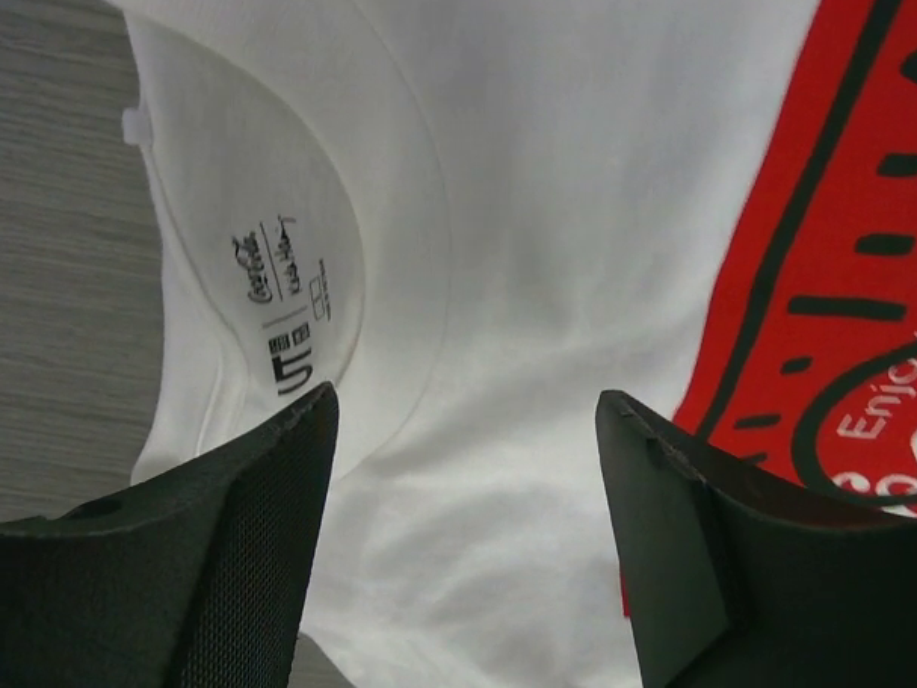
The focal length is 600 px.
**Question:** What's the along-axis gap between the gripper tips and the white t-shirt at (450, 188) in cm? Round it.
**Answer:** 4 centimetres.

